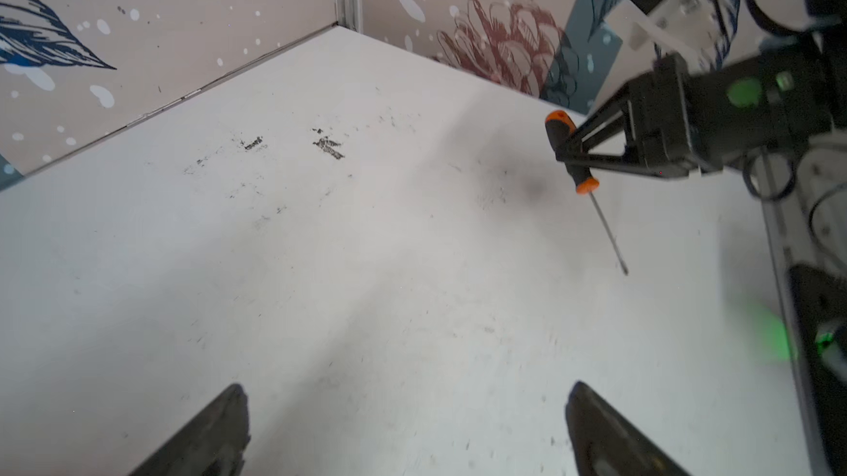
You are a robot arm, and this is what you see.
Q1. Need to know: does aligning with the thin shaft at column 606, row 228 require a leftward move of the jaws? Answer in JSON.
A1. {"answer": false}

Q2. What is the forward (approach-axis) distance from the jaw tips to the thin shaft at column 606, row 228? I need it in inches. Answer in JSON.
A2. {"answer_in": 9.6}

